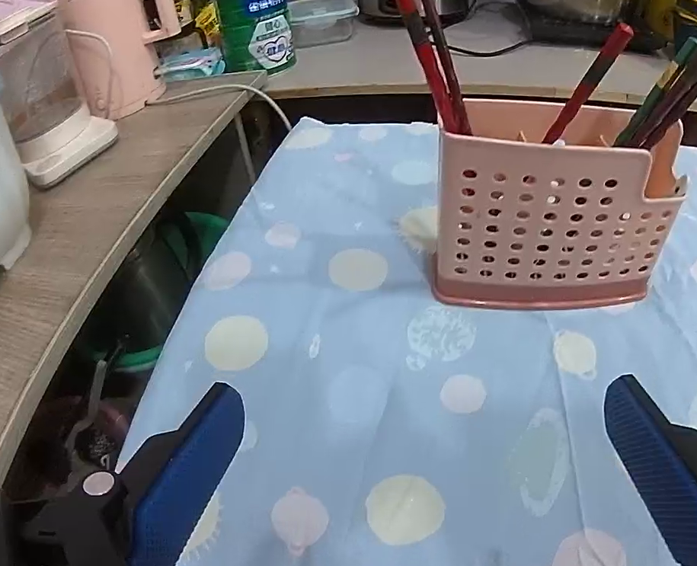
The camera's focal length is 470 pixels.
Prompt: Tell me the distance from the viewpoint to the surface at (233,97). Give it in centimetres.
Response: 61.9 centimetres

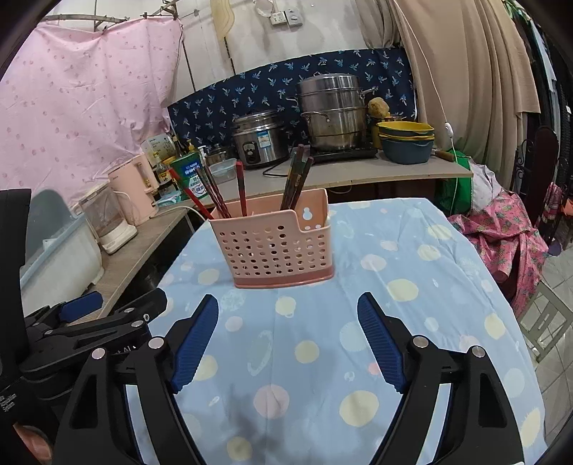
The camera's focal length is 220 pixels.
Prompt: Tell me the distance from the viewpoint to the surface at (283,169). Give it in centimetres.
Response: 89.7 centimetres

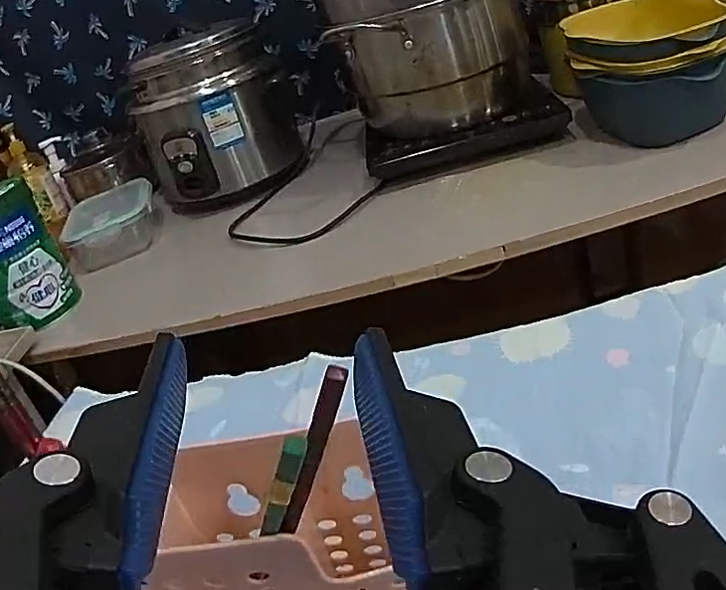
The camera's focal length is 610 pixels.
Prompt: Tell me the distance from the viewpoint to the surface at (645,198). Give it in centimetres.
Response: 59.7 centimetres

